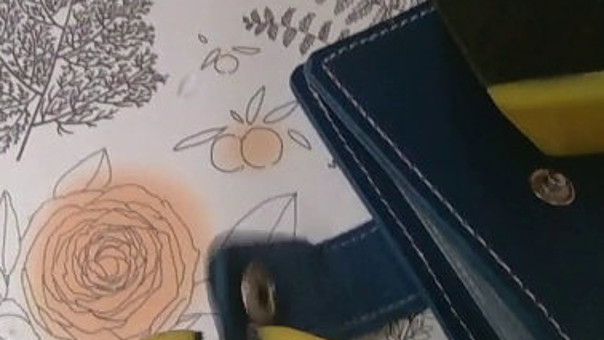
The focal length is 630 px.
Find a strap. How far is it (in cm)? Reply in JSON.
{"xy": [344, 288], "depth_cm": 13.1}
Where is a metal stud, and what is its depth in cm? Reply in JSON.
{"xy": [550, 184], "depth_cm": 12.1}
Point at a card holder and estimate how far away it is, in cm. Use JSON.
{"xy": [571, 273], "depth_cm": 11.2}
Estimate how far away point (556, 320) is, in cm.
10.8
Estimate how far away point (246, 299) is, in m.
0.117
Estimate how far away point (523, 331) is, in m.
0.112
